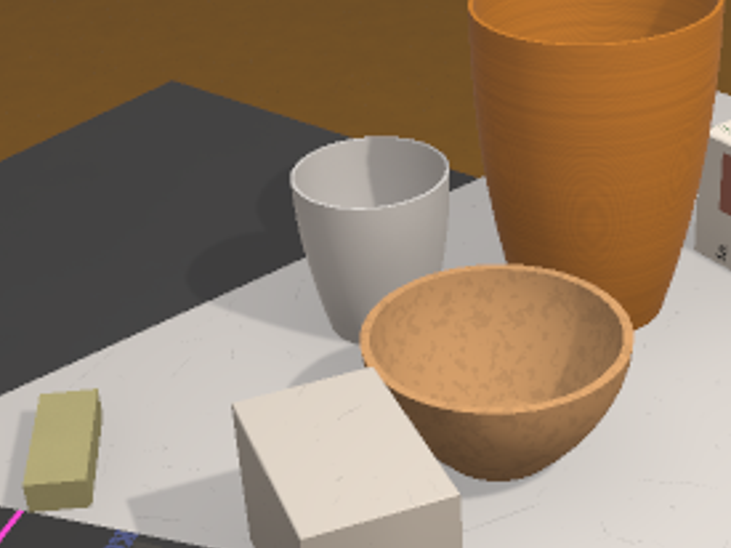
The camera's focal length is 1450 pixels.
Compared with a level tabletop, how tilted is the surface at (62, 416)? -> 0°
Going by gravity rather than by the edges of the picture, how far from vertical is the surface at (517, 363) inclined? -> 35°
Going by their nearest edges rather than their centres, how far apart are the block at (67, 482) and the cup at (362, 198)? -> 9.5 cm
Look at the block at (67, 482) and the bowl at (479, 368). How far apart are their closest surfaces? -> 10.3 cm
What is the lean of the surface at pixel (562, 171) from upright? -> 5°
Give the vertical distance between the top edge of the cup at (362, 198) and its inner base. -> 6.4 cm
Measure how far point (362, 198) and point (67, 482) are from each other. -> 17.6 cm
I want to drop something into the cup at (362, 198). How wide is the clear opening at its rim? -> 5.8 cm
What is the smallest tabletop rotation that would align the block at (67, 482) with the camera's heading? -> 3°
